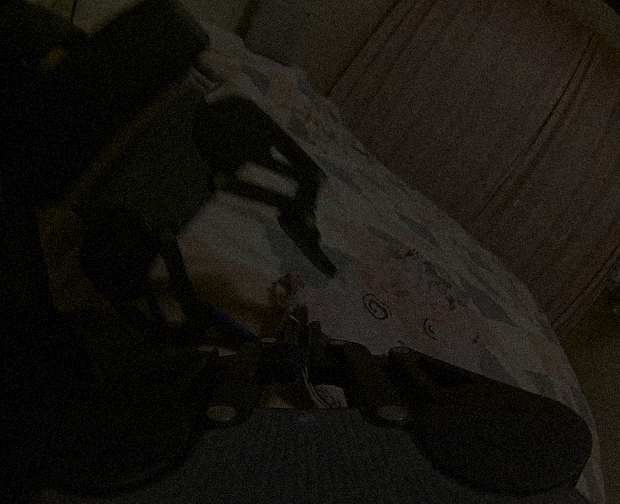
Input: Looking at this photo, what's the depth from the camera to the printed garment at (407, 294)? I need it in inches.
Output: roughly 12.8 in
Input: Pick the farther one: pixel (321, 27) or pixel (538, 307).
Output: pixel (321, 27)
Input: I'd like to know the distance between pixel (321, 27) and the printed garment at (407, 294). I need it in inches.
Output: roughly 74.8 in
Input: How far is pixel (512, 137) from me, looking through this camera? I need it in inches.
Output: roughly 57.3 in
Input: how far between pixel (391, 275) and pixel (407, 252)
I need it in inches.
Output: roughly 3.6 in
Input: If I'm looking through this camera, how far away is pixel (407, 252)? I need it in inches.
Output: roughly 16.6 in
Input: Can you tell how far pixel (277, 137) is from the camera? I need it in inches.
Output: roughly 5.9 in
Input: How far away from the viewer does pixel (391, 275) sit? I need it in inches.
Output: roughly 13.8 in
